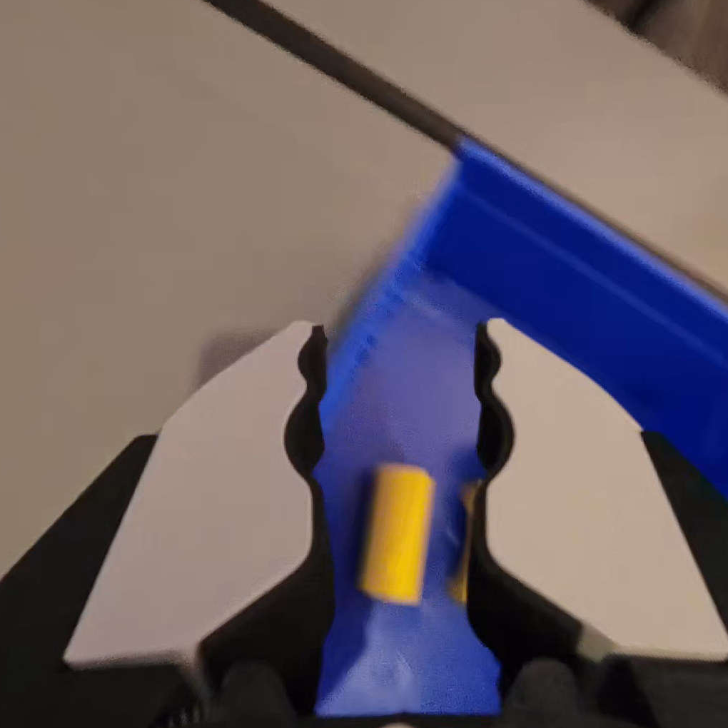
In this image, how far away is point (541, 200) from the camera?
26.4cm

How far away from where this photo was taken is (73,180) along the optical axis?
0.33 metres

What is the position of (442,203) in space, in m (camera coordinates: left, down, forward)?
(-0.038, -0.075, 0.267)

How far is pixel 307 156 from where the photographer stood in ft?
1.17

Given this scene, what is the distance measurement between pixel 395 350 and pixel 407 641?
15.7 centimetres

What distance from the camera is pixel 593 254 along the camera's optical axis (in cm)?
27.5

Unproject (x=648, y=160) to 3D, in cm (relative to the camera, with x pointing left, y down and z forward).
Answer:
(-21.0, -14.9, 40.6)

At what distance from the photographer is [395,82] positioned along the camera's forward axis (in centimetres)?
37.8

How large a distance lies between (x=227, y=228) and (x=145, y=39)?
0.13m

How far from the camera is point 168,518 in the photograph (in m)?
0.08

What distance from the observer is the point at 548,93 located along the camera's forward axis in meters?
0.40

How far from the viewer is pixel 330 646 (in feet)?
0.96
